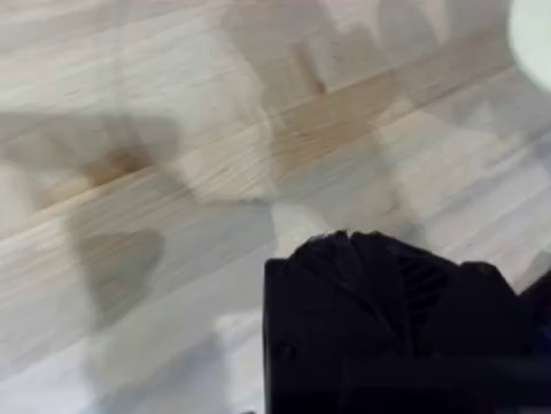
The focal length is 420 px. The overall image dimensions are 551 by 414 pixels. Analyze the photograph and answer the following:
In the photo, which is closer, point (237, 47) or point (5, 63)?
point (5, 63)

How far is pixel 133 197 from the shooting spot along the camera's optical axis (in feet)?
0.945

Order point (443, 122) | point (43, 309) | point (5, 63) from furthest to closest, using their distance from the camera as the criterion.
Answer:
point (443, 122)
point (43, 309)
point (5, 63)

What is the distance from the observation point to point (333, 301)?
146 mm

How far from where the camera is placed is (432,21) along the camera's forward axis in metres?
0.405

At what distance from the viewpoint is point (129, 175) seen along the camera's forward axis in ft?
0.936

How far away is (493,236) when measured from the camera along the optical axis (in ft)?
1.527

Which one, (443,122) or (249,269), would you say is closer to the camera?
(249,269)

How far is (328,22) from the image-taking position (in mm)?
351

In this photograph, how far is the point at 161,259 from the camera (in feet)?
0.986

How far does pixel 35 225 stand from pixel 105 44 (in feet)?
0.416

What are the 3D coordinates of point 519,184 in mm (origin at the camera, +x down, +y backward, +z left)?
(-25, -481, -271)

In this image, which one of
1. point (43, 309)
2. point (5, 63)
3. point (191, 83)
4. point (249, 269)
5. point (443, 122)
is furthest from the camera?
point (443, 122)

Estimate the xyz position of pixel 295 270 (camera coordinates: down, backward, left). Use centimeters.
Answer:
(2.5, -16.2, -0.8)

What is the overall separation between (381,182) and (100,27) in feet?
0.857

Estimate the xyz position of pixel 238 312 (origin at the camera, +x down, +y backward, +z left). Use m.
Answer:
(0.084, -0.332, 0.030)

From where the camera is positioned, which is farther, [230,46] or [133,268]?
[230,46]

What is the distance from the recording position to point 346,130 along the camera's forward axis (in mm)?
367

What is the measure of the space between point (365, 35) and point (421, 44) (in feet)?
0.219

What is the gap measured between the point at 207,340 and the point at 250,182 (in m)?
0.128

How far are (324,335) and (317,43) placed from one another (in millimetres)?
279

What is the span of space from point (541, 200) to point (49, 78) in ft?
1.695

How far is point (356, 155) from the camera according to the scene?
14.72 inches
